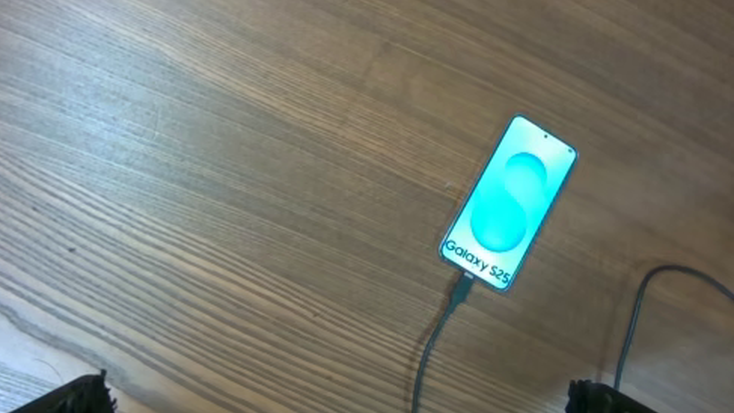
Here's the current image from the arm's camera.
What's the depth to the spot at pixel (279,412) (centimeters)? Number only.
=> 39.1
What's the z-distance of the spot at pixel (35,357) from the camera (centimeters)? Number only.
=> 36.6
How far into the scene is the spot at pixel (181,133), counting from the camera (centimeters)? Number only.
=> 40.1
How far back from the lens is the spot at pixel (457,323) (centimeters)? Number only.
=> 42.2
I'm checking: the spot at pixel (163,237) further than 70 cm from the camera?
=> No
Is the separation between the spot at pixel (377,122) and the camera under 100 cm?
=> Yes
